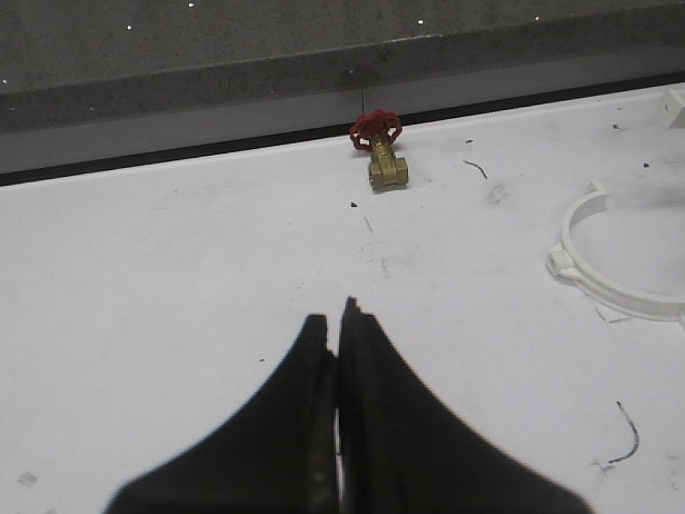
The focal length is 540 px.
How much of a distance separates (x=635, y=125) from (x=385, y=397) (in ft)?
1.843

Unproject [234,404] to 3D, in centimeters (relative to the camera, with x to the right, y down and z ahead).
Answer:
(-7.0, 9.5, 36.0)

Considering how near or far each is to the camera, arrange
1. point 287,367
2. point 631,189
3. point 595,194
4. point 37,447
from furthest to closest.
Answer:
point 631,189, point 595,194, point 37,447, point 287,367

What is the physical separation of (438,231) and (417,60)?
0.179 meters

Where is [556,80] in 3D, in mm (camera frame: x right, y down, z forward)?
(225, -185, 567)

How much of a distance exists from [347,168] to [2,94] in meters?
0.314

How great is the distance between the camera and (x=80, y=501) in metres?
0.324

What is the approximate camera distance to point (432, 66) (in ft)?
1.725

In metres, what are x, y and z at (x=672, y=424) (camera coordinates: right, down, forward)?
(0.196, 0.099, 0.331)

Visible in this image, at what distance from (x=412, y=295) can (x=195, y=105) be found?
0.281m

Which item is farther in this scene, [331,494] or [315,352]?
[315,352]

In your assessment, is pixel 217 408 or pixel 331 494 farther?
pixel 217 408

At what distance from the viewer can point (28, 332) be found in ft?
1.355

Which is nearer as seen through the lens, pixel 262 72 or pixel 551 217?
pixel 551 217

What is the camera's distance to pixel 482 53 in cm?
52.4

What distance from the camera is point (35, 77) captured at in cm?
49.6

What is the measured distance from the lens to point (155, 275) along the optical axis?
17.51 inches

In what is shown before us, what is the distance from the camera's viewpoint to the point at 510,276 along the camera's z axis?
1.374 ft

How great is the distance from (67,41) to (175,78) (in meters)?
0.147

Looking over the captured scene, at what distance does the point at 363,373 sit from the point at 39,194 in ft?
1.751

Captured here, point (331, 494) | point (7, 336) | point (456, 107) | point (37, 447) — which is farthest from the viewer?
point (456, 107)

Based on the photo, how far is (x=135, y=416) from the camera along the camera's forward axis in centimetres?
35.9

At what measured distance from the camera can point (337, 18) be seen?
0.545 m
